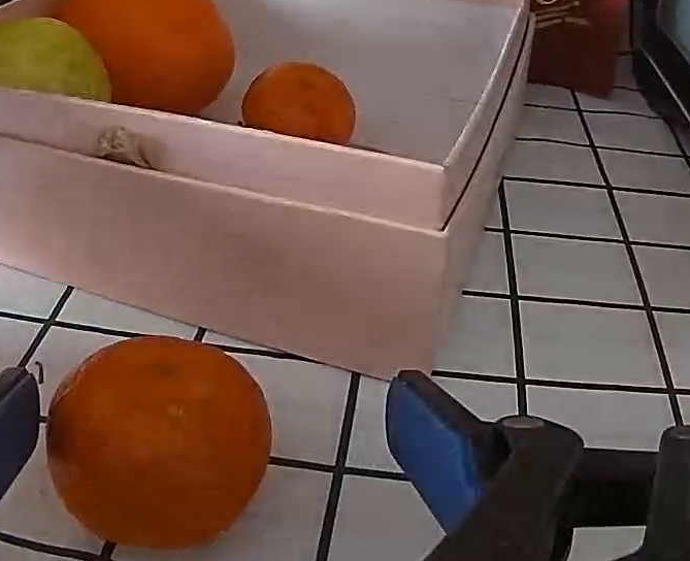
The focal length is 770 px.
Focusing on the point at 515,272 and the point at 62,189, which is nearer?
the point at 62,189

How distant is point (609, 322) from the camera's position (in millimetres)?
237

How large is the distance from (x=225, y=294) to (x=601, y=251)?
0.138 metres

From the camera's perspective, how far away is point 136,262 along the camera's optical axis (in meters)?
0.219

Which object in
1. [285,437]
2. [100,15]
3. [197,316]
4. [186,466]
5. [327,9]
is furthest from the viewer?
[327,9]

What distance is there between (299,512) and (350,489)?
0.014 m

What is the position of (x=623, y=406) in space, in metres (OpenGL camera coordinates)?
(0.079, -0.036, -0.207)

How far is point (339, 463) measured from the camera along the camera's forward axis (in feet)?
0.617

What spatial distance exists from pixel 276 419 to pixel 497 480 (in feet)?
0.390

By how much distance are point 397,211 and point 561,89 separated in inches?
9.49

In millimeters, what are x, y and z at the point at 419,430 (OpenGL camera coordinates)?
(12, -24, -123)

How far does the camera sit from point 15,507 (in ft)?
0.549

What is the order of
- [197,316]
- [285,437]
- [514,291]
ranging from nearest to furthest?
[285,437] < [197,316] < [514,291]

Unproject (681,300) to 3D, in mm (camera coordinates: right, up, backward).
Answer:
(115, -9, -247)

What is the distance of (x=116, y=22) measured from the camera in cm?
27.7

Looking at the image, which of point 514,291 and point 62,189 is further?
point 514,291

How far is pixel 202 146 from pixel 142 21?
12.0 cm

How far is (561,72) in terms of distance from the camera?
1.229ft

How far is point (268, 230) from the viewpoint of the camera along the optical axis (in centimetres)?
19.5

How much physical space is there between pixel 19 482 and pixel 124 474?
5.2 centimetres

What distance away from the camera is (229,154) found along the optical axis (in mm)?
188

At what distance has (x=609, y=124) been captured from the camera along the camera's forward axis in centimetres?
35.5

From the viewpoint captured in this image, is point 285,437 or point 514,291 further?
point 514,291
